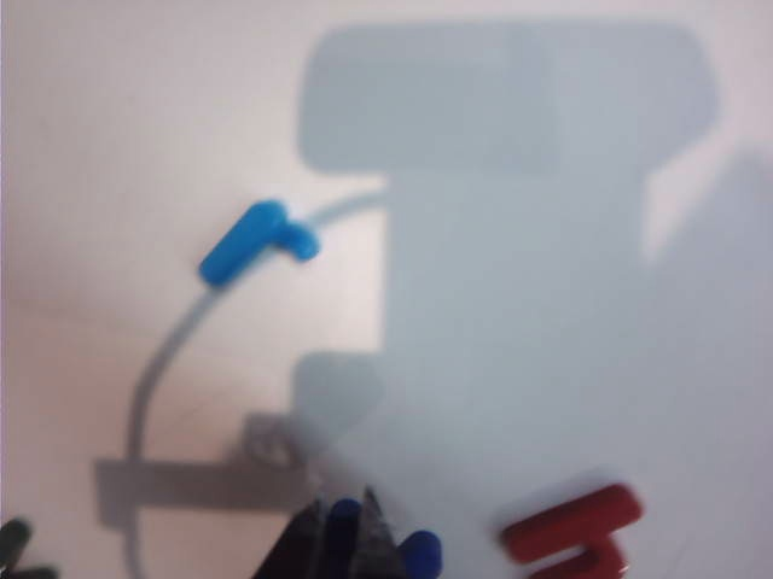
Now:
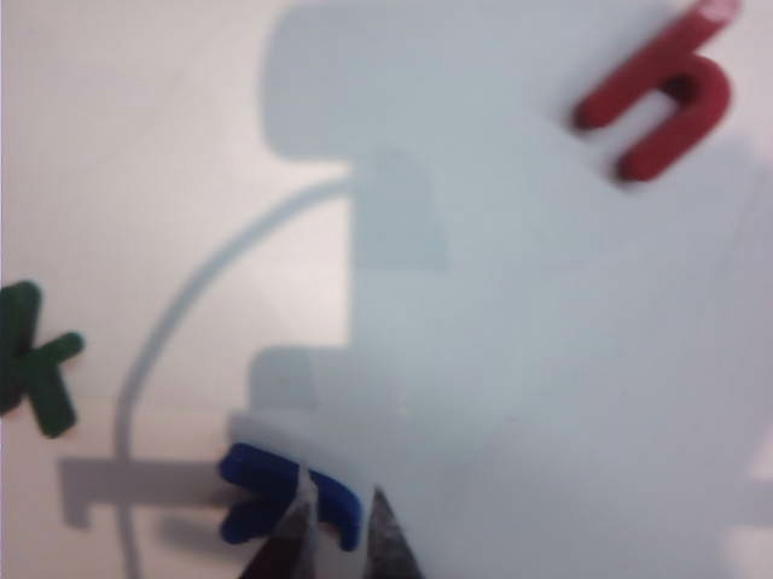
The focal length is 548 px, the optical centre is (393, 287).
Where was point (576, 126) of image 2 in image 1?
[505, 541]
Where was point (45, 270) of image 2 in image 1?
[39, 515]
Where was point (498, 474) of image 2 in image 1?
out of view
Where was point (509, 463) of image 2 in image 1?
out of view
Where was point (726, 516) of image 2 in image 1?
out of view
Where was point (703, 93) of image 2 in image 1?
[606, 560]
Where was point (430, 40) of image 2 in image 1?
[406, 446]
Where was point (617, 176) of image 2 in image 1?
out of view
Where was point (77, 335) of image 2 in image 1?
[53, 571]
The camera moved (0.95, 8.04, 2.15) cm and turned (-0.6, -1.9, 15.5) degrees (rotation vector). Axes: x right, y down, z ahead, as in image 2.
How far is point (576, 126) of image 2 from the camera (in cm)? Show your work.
Match in image 1: (505, 541)
Lens distortion: small
With the camera's turn undone = (505, 541) rotated by (0.6, 1.9, -15.5) degrees = (587, 495)
Shift in y = 495 - 126 = 369 px
Pixels from centre = 495 - 287 = 208 px
Depth = (focal length · move down - pixels from centre · move ahead) / shift = (548 · 8.04 - 208 · 2.15) / 369 = (4405.92 - 447.2) / 369 = 3958.72 / 369 = 10.7 cm
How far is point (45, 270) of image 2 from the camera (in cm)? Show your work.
Match in image 1: (39, 515)
Lens distortion: small
With the camera's turn undone = (39, 515) rotated by (0.6, 1.9, -15.5) degrees = (136, 586)
Shift in y = 586 - 270 = 316 px
Pixels from centre = 586 - 287 = 299 px
Depth = (focal length · move down - pixels from centre · move ahead) / shift = (548 · 8.04 - 299 · 2.15) / 316 = (4405.92 - 642.85) / 316 = 3763.07 / 316 = 11.9 cm
